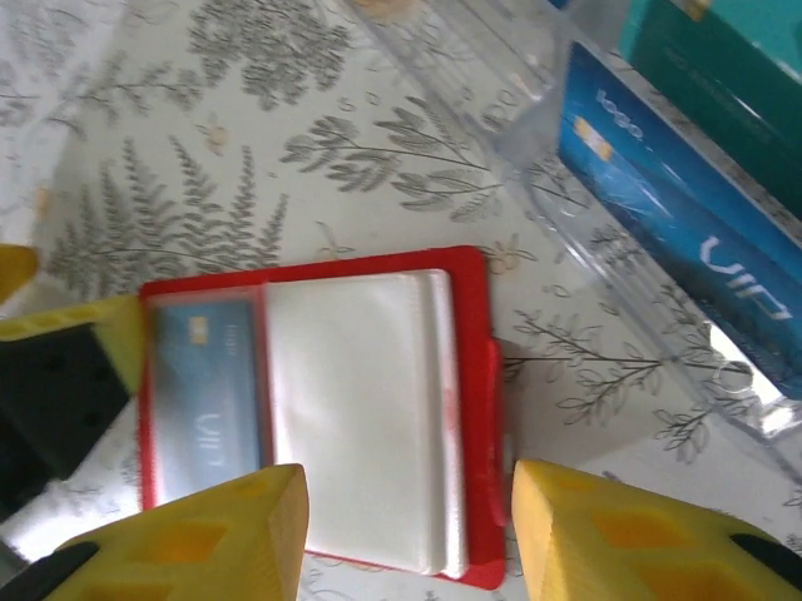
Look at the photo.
left or right: which way does the blue credit card near column 207, row 398 go to reach the holder near column 476, row 376? Right
fingertips short of the holder near column 476, row 376 after moving the gripper 10 cm forward? Reply YES or NO. NO
Assess: does a 5.3 cm forward motion of the gripper take the fingertips past the blue credit card near column 207, row 398? Reply YES or NO. NO
